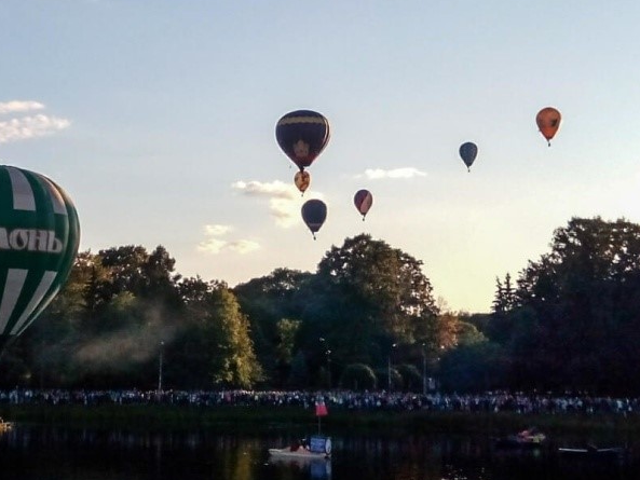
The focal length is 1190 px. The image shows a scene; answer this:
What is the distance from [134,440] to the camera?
228 ft

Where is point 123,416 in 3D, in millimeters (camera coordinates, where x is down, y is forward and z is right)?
(11636, 77989, -12954)

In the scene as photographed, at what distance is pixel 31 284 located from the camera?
39.8 m

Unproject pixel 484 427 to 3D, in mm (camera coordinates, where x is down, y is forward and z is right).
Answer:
(11297, 74369, 9718)

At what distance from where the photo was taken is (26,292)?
130ft

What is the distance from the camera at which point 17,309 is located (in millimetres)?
39654

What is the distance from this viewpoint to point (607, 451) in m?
60.3

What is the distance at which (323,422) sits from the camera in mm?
77431

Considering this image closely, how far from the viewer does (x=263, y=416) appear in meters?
78.5

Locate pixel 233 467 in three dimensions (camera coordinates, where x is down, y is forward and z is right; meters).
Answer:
(10.38, 54.83, -4.01)

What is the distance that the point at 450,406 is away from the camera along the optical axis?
260 ft

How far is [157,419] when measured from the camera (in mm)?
78447

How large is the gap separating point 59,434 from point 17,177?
34803mm
